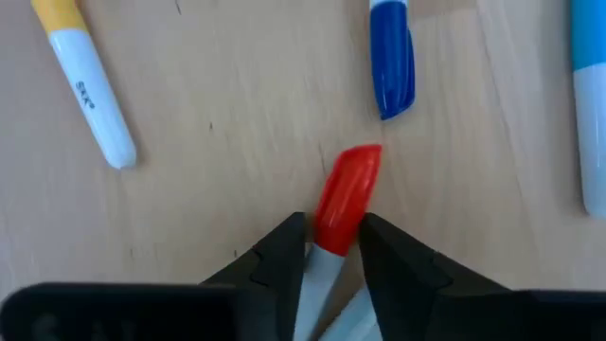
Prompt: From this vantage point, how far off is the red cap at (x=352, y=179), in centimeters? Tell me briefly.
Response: The estimated depth of the red cap at (x=352, y=179) from the camera is 9.2 cm.

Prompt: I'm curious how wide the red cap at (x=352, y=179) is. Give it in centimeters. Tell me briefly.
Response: Measured across, the red cap at (x=352, y=179) comes to 1.4 cm.

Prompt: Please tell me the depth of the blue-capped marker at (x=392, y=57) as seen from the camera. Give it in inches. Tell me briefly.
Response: Relative to the camera, the blue-capped marker at (x=392, y=57) sits at a depth of 3.7 in.

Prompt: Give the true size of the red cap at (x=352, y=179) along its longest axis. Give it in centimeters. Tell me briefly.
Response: End to end, the red cap at (x=352, y=179) spans about 3.4 cm.

